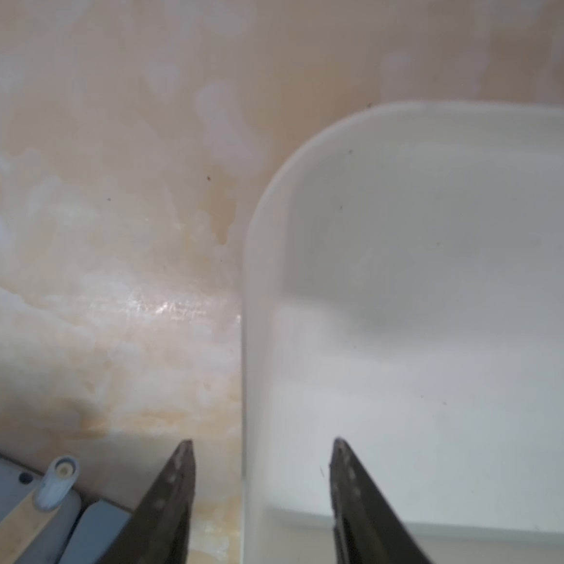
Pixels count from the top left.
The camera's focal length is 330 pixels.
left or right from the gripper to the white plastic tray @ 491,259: right
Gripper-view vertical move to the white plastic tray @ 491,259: up
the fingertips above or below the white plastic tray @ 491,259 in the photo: below
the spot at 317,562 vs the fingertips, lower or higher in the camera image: lower
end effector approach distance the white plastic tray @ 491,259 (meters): 0.030
